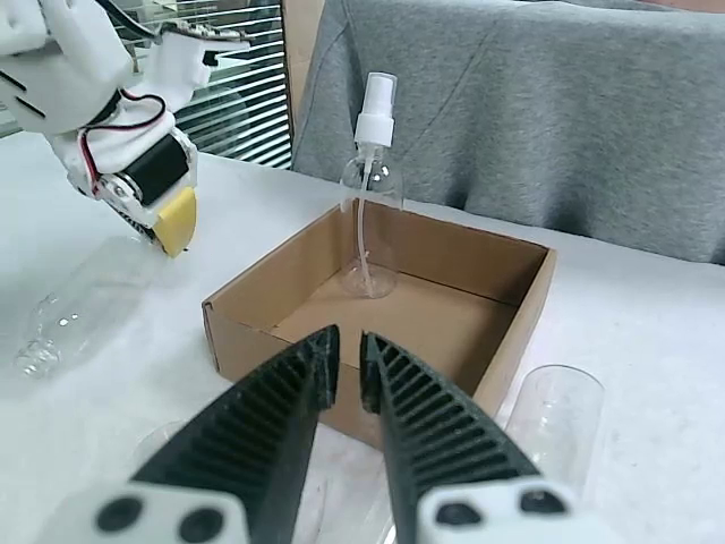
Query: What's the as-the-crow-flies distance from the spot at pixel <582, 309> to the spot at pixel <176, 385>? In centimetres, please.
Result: Estimated: 28.1 cm.
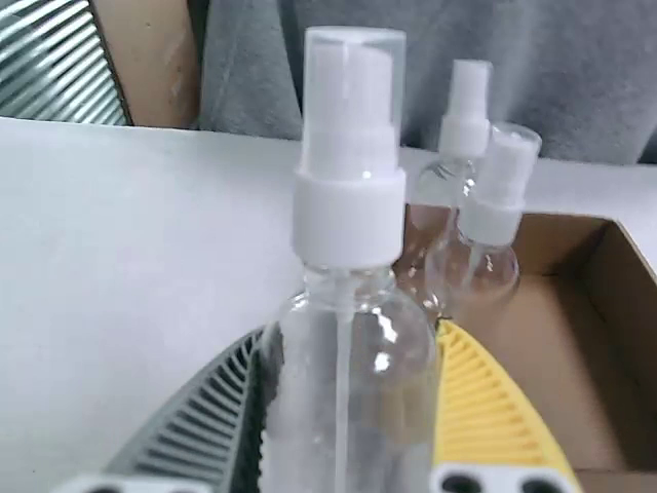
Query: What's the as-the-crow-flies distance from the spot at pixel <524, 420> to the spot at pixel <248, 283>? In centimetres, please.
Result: Estimated: 23.8 cm.
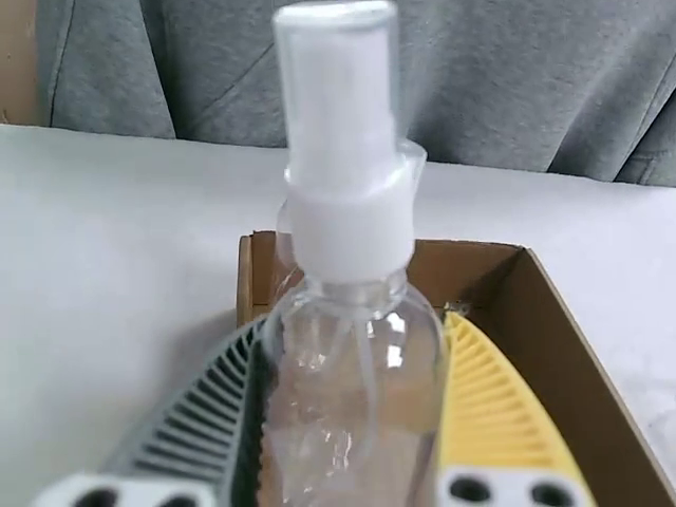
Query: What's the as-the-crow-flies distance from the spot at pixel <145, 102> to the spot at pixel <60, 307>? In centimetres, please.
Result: Estimated: 21.3 cm.
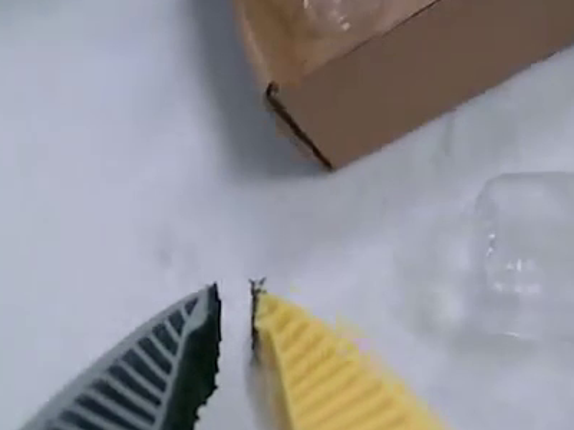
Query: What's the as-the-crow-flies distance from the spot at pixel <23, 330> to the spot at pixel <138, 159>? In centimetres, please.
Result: Estimated: 8.8 cm.
